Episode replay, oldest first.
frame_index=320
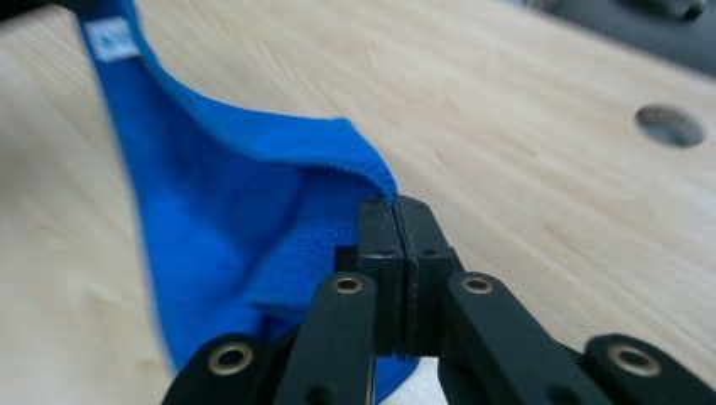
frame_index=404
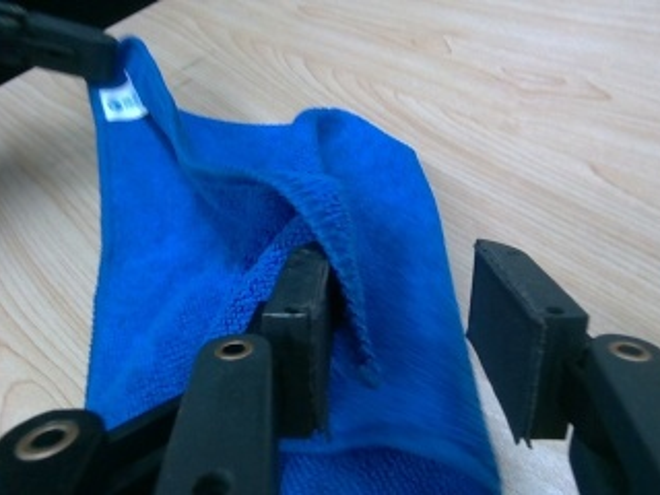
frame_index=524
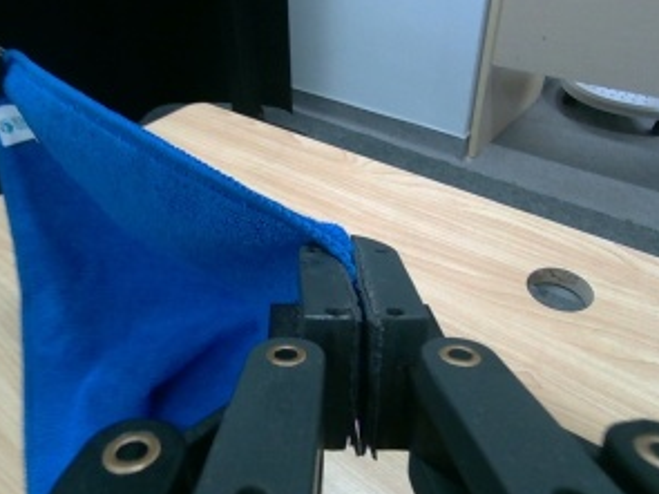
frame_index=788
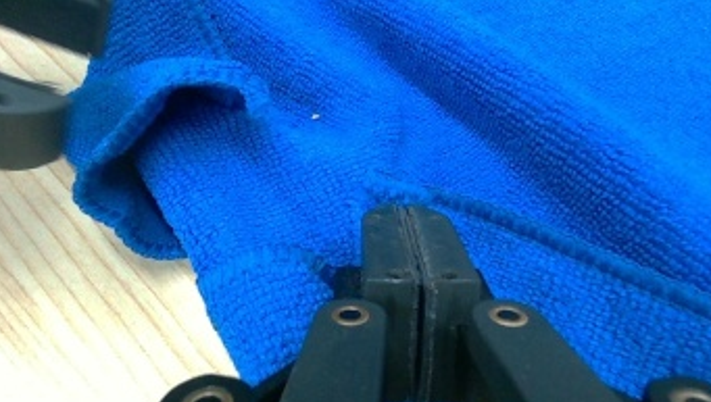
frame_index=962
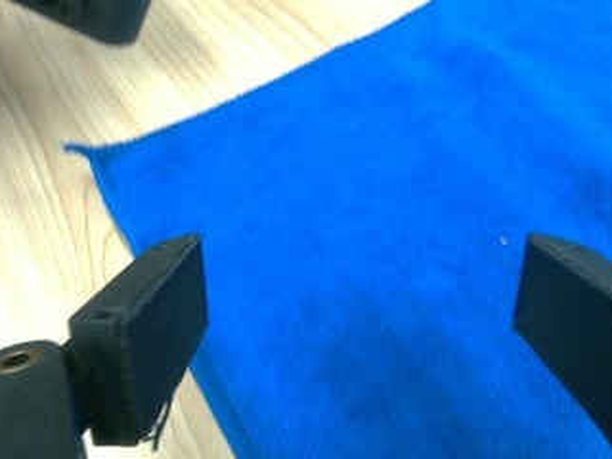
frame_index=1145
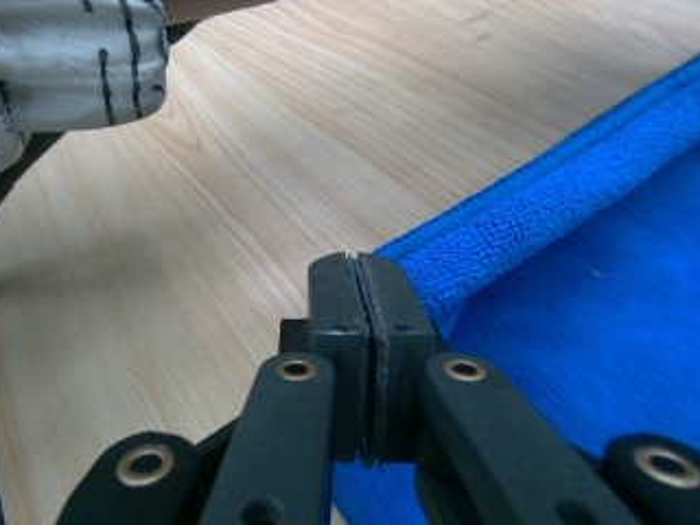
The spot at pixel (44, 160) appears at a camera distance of 9.9 inches.
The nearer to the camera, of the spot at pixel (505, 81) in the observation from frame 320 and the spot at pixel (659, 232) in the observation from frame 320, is the spot at pixel (659, 232) in the observation from frame 320.
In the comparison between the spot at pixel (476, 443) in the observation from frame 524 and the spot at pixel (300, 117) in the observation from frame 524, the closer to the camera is the spot at pixel (476, 443) in the observation from frame 524.
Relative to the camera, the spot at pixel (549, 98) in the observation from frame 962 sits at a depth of 7.2 inches.
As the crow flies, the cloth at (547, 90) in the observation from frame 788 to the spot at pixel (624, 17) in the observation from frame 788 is 3.1 inches.
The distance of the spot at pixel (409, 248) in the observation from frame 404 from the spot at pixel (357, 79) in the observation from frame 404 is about 5.8 inches.
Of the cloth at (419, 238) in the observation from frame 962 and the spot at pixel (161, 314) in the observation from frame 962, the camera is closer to the spot at pixel (161, 314) in the observation from frame 962.
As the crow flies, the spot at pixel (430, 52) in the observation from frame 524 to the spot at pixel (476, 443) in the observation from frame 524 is 64.7 inches.
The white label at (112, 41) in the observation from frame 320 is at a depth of 8.1 inches.
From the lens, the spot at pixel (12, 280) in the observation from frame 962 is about 6.4 inches away.
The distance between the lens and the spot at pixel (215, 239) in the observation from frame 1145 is 8.0 inches.
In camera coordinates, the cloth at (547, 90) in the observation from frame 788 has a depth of 3.8 inches.
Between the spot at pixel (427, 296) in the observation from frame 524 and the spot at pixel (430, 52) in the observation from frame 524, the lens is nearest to the spot at pixel (427, 296) in the observation from frame 524.
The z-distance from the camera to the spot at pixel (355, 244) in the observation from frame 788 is 3.7 inches.
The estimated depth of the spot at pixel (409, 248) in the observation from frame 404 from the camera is 6.9 inches.
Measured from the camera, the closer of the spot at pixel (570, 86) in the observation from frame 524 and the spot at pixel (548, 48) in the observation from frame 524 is the spot at pixel (548, 48) in the observation from frame 524.
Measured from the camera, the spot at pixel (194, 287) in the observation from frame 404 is 7.5 inches away.
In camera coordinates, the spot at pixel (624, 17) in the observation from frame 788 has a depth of 5.9 inches.
